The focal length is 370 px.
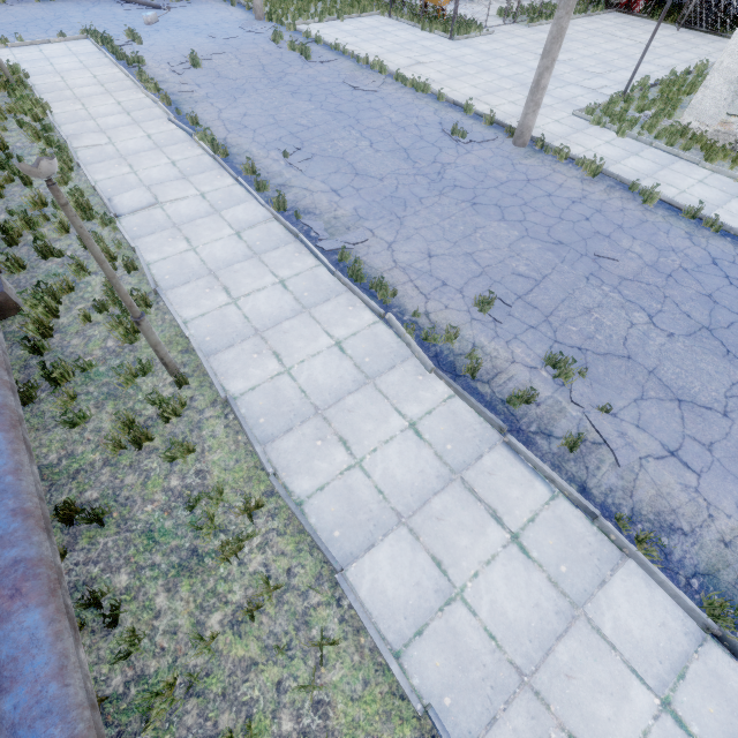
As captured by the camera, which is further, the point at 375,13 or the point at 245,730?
the point at 375,13

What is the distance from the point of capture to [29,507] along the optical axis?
3639mm

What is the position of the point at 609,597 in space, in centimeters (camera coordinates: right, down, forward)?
(284, 270, 435)

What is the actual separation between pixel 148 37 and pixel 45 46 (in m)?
4.09

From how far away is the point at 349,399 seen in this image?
231 inches

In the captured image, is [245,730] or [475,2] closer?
[245,730]

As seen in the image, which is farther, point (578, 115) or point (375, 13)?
point (375, 13)

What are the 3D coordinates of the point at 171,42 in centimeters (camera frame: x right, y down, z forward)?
(-891, -1473, 1662)

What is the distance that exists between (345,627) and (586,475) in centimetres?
381

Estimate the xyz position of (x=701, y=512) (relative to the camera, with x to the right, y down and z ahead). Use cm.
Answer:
(453, 195, 502)

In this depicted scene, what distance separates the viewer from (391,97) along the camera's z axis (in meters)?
13.7

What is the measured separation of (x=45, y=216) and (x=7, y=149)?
4298mm

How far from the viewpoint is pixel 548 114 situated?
43.5 feet

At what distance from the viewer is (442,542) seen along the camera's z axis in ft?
15.3

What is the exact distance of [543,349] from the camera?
261 inches

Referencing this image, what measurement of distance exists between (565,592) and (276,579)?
3444 millimetres

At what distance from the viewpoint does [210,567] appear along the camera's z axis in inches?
173

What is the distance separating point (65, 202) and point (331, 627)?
5243 millimetres

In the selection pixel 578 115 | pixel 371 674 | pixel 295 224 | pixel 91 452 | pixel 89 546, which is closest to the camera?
pixel 371 674

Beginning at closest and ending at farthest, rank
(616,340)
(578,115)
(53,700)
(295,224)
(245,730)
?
(53,700), (245,730), (616,340), (295,224), (578,115)

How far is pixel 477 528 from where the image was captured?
4785 mm

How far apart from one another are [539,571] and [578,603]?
50cm

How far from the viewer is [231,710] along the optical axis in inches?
145
